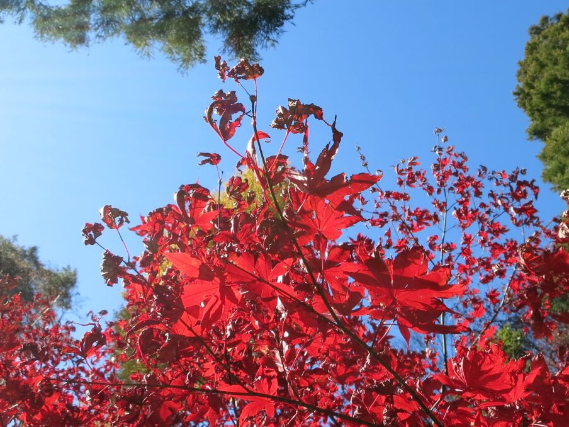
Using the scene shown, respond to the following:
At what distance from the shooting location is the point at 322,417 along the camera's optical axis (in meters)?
3.07

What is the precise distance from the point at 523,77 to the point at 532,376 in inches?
549

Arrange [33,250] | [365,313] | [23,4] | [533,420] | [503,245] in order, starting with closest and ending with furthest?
1. [365,313]
2. [533,420]
3. [503,245]
4. [23,4]
5. [33,250]

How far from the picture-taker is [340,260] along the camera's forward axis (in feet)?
4.09

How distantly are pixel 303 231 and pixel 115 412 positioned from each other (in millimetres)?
2116

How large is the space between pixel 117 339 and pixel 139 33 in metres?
3.19

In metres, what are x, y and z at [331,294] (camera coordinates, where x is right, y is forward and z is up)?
(0.10, 1.30, -0.17)

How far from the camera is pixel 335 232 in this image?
119 centimetres

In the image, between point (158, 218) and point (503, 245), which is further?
point (503, 245)

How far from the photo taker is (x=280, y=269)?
1256mm

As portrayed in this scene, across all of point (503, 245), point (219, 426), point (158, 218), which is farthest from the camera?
point (503, 245)

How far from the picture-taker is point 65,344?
15.5 ft

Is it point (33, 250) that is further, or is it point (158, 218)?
point (33, 250)

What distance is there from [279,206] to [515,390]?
26.4 inches

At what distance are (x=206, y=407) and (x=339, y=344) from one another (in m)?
0.51

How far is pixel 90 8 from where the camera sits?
5.91 m

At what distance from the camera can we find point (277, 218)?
1.31 meters

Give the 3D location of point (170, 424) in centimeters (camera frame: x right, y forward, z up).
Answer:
(-43, 255, -82)

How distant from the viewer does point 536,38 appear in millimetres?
13681

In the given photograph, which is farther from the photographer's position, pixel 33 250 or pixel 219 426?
pixel 33 250

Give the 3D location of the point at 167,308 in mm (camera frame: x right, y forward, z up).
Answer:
(-265, 1487, -217)

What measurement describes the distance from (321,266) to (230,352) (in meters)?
1.17

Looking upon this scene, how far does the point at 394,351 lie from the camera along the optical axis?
3.17 meters
